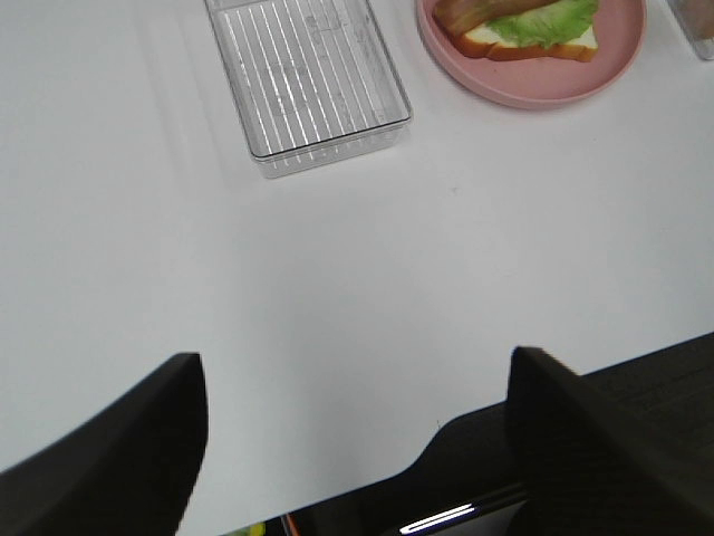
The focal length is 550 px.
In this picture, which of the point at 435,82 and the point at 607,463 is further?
the point at 435,82

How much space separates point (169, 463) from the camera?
98 mm

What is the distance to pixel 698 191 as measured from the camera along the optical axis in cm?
48.8

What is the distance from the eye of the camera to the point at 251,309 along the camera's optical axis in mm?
430

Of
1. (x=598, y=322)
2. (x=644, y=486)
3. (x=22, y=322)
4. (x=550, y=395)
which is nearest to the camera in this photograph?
(x=644, y=486)

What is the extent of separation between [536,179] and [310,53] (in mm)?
231

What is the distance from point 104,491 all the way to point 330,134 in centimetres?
42.6

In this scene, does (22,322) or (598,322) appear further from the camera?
(598,322)

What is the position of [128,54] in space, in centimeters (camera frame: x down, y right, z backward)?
(-16.7, -20.0, -49.0)

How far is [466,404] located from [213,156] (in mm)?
287

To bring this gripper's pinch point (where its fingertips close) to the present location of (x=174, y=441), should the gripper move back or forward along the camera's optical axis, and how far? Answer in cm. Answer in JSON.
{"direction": "back", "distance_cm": 2.1}

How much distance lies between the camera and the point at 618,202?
479mm

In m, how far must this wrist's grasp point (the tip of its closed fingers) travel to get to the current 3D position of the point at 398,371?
0.311

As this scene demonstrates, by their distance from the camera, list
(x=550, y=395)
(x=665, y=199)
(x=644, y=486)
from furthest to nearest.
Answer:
(x=665, y=199), (x=550, y=395), (x=644, y=486)

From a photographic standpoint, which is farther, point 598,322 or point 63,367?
point 598,322

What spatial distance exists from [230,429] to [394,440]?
12.0cm

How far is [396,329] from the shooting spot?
0.432 meters

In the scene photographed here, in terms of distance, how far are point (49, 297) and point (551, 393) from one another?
42.1 centimetres

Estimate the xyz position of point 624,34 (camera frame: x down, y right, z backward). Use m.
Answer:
(-0.192, 0.246, -0.509)

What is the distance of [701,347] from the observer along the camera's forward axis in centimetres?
44.7

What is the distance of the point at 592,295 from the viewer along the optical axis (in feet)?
1.483

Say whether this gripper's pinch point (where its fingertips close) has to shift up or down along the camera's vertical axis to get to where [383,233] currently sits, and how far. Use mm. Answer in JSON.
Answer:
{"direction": "up", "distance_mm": 40}

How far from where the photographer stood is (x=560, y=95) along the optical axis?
0.495 meters

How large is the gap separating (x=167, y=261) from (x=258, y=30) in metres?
0.228

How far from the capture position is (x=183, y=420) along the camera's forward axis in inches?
4.10

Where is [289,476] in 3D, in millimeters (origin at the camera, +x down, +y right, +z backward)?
(166, -47, -395)

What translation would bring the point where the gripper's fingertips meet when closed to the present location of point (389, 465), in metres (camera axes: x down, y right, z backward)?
(0.129, 0.025, -0.281)
